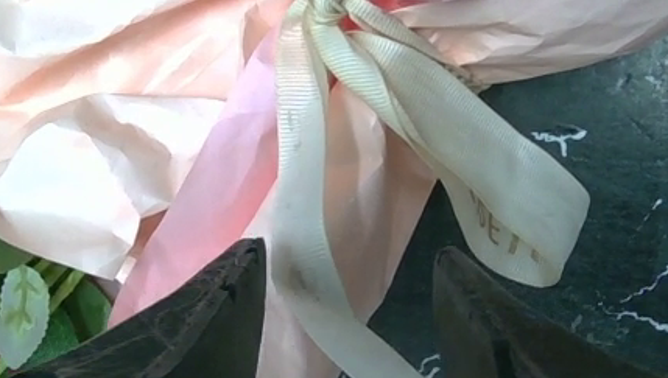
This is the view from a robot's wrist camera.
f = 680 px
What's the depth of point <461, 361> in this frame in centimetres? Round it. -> ~11 cm
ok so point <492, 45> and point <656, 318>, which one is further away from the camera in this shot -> point <656, 318>
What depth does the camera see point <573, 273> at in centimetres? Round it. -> ~22 cm
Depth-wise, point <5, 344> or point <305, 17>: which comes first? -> point <305, 17>
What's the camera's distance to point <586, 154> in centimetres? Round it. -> ~21 cm
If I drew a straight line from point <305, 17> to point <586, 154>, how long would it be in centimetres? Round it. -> ~10 cm
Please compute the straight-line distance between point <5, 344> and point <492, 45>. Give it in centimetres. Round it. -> ~17 cm
